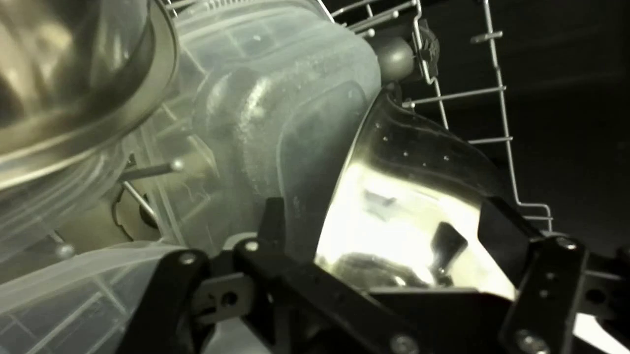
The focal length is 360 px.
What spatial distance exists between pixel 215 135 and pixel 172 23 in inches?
1.83

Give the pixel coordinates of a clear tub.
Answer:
(291, 113)

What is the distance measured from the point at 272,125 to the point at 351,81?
52 millimetres

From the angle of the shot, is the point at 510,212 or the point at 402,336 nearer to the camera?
the point at 402,336

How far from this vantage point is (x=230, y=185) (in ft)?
0.52

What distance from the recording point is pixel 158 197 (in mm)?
166

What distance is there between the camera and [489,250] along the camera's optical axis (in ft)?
0.50

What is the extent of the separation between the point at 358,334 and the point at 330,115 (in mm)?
119

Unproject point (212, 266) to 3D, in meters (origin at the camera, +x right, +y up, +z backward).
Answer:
(-0.033, -0.028, -0.113)

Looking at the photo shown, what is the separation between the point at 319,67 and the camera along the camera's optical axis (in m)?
0.17

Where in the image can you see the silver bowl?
[404,212]

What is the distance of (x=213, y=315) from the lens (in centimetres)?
11.4

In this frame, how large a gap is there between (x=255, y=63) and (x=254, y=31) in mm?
23

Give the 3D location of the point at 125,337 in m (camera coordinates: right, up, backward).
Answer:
(-0.042, -0.035, -0.079)

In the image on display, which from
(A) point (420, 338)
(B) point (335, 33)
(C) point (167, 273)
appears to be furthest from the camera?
(B) point (335, 33)

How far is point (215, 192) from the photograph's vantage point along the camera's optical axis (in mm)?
161

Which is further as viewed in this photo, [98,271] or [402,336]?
[98,271]

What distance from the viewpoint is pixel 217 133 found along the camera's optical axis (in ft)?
0.50

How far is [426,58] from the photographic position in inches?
12.50
